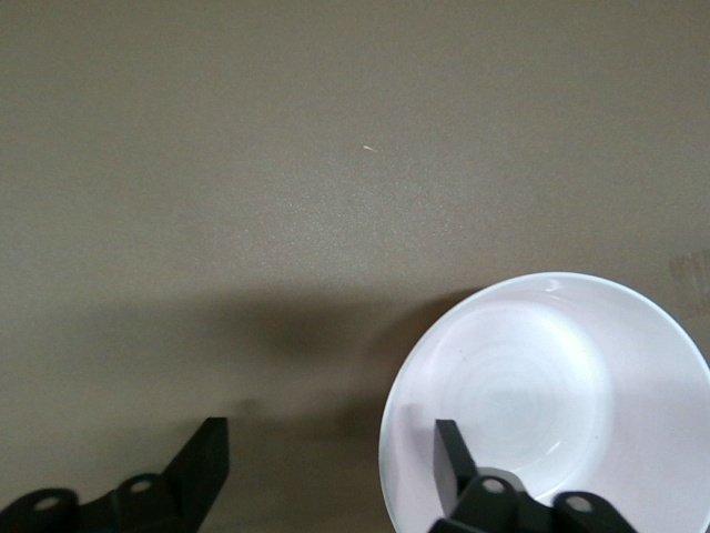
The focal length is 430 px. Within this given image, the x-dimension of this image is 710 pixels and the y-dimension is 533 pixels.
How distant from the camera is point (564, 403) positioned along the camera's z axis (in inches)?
7.36

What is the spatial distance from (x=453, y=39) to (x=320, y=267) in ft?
0.374

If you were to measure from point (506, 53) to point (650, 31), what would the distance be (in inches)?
2.63

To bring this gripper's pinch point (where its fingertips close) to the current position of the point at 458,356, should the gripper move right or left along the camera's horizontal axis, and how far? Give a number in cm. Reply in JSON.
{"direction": "right", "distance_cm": 5.3}

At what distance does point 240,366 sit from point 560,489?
148 mm

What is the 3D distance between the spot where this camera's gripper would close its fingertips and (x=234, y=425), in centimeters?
4.3

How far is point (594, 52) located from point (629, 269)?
0.320ft

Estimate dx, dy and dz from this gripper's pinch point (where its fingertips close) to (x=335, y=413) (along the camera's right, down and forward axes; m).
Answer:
(0.001, -0.002, 0.017)

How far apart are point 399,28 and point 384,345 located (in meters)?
0.136

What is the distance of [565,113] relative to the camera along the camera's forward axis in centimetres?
18.8

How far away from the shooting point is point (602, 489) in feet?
0.580

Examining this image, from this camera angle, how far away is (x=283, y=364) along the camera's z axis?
180mm

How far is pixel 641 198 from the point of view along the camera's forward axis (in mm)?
190

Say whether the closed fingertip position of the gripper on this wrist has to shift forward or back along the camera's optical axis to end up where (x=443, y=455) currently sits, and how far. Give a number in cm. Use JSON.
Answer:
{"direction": "back", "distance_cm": 2.7}

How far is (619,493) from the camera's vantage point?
0.172m

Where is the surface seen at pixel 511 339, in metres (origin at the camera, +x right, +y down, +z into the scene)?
(0.066, 0.029, 0.184)

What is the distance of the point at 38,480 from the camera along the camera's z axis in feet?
0.567

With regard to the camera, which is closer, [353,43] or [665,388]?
[665,388]

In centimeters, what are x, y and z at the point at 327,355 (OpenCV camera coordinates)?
(-1.3, 3.5, 18.1)

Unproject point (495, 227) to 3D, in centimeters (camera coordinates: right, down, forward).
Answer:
(5.9, -1.9, 18.6)

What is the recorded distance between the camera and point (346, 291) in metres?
0.181

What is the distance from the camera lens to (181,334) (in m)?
0.177

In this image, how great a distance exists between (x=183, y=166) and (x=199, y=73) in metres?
0.039
